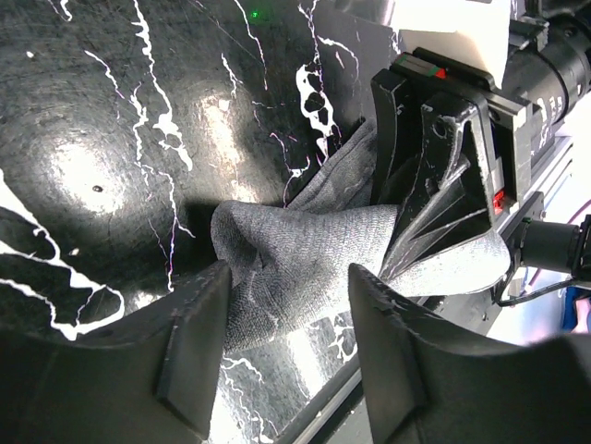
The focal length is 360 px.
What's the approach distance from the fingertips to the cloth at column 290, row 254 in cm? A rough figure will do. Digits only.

2

